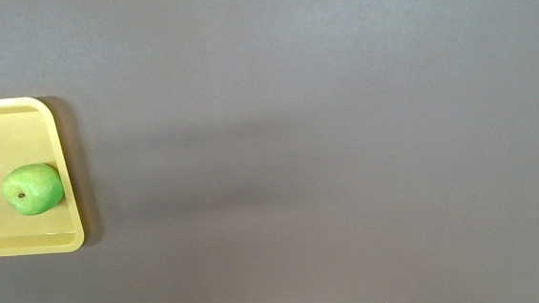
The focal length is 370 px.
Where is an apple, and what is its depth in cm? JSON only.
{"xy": [33, 188], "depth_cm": 56.2}
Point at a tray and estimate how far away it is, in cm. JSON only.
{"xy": [25, 238], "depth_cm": 65.6}
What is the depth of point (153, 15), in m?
0.541
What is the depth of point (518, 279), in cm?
65.6
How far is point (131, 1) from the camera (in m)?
0.536
